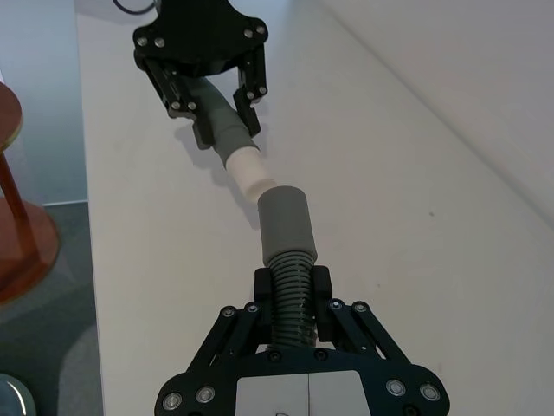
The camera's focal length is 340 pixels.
In this image, the depth of the cuff at (285, 221) is roughly 16.9cm.
Looking through the camera, the wooden stand at (22, 225) is about 93.5cm away.
The spot at (339, 198) lies at roughly 33.2cm from the camera.
The distance from the camera to the spot at (183, 326) is 23.1cm.
The spot at (443, 313) is at a depth of 27.6cm.
The straight-line distance between the wooden stand at (22, 225) and the spot at (167, 342) is 96.1cm.
In the depth comparison of the spot at (540, 323) and the spot at (117, 88), the closer one is the spot at (540, 323).
Of the two, the spot at (167, 342) and the spot at (369, 362), the one nearest the camera is the spot at (369, 362).
